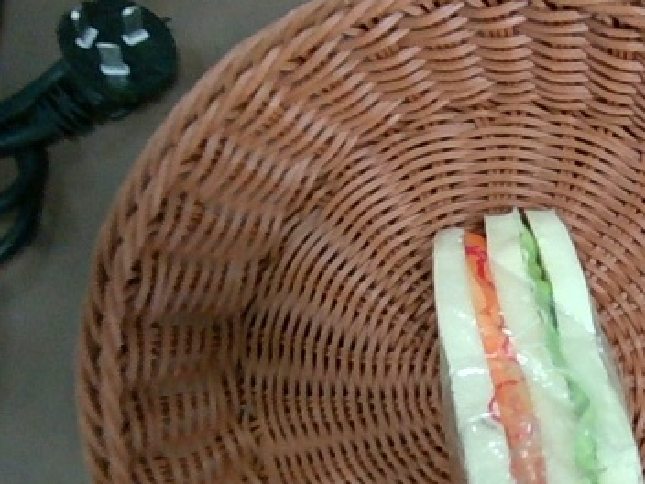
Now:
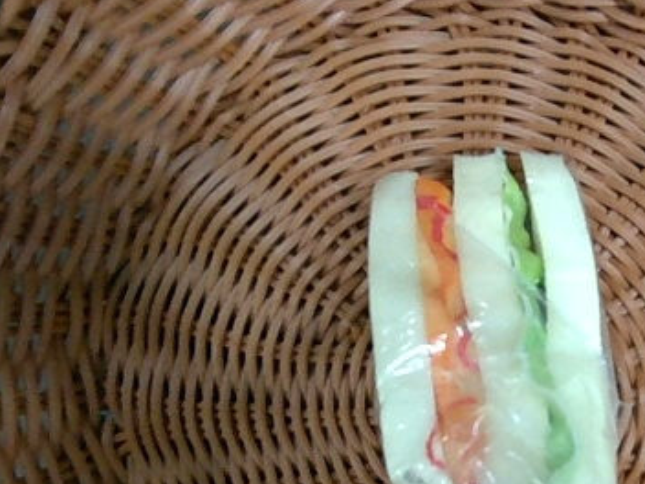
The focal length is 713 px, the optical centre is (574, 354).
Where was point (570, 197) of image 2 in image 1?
[564, 239]
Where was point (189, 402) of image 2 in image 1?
[302, 396]
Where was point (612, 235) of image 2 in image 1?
[598, 263]
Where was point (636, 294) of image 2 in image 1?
[617, 305]
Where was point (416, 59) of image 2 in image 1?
[452, 144]
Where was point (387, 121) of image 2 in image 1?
[434, 191]
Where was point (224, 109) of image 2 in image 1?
[318, 186]
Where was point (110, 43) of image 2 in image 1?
[249, 153]
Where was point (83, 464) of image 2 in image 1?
[231, 443]
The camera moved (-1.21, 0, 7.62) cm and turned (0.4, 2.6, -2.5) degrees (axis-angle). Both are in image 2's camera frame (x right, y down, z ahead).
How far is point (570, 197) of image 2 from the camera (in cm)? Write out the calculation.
Same point in image 1: (564, 239)
Lens distortion: small
With the camera's turn undone = (564, 239) rotated by (-0.4, -2.6, 2.5) degrees = (537, 243)
Disparity in y = 243 − 197 = 46 px
Pixels from centre = 243 − 354 = -111 px
Depth = (focal length × move down − pixels from centre × move ahead) / disparity = (713 × 0 − (-111) × 7.62) / 46 = (0 − (-845.82)) / 46 = 845.82 / 46 = 18.4 cm
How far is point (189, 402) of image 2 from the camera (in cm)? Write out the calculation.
Same point in image 1: (302, 396)
Lens distortion: small
With the camera's turn undone = (302, 396) rotated by (-0.4, -2.6, 2.5) degrees = (262, 389)
Disparity in x = 262 − 189 = 73 px
Pixels from centre = 262 − 574 = -312 px
Depth = (focal length × move right − pixels from centre × move ahead) / disparity = (713 × (-1.21) − (-312) × 7.62) / 73 = (-862.73 − (-2377.44)) / 73 = 1514.71 / 73 = 20.7 cm
